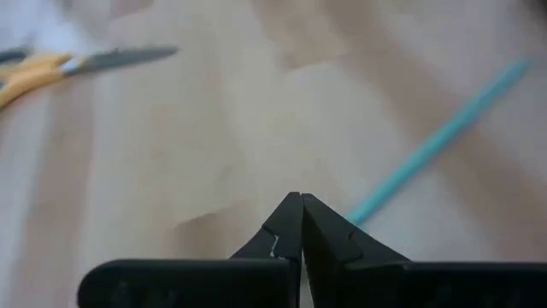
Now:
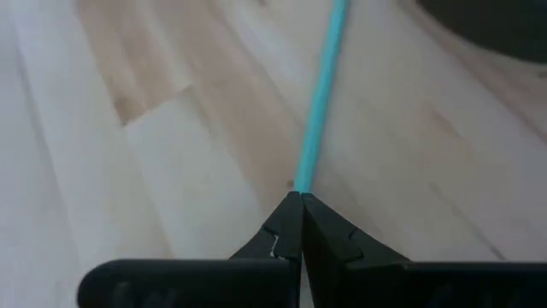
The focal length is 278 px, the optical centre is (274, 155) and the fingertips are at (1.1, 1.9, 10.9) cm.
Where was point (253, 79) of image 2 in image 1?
[414, 56]
